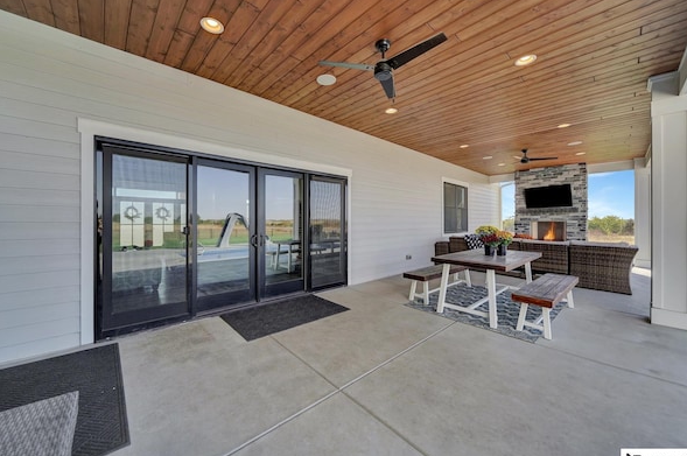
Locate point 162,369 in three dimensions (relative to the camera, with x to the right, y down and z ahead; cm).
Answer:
(-159, 123, 228)

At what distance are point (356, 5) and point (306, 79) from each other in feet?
4.39

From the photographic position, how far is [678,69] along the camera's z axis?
10.5 ft

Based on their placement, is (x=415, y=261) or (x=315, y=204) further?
(x=415, y=261)

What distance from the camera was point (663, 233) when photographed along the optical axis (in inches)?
132

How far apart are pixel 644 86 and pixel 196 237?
6.29 m

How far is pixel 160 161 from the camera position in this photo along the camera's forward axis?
3.15 meters

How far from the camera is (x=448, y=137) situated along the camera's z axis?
5.87m

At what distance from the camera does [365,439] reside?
1.60m

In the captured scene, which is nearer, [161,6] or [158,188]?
[161,6]

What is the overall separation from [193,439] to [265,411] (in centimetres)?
44

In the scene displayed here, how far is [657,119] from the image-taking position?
11.0ft

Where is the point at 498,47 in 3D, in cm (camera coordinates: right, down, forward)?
(163, -192, 284)

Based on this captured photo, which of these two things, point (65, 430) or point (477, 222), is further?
point (477, 222)

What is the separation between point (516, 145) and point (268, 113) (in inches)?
232

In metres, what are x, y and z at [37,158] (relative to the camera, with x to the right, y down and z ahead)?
(-2.93, -0.67, 2.41)

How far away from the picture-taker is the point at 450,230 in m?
8.47

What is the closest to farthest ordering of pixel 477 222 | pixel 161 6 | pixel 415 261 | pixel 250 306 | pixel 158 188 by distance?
pixel 161 6 < pixel 158 188 < pixel 250 306 < pixel 415 261 < pixel 477 222

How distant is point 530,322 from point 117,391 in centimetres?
418

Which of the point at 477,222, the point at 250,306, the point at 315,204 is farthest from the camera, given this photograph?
the point at 477,222

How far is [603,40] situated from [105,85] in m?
5.20

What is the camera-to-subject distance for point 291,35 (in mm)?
2619

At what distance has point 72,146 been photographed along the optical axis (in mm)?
2566
